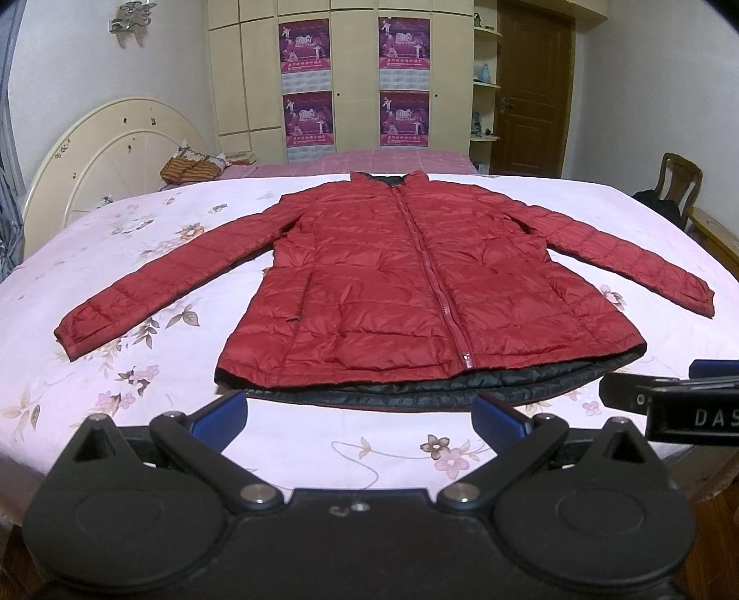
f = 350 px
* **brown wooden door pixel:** (531, 88)
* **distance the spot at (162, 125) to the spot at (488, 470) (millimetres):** 2490
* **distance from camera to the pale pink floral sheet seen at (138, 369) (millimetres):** 336
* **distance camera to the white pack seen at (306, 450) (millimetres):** can't see any white pack
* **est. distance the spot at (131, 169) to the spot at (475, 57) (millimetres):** 2944
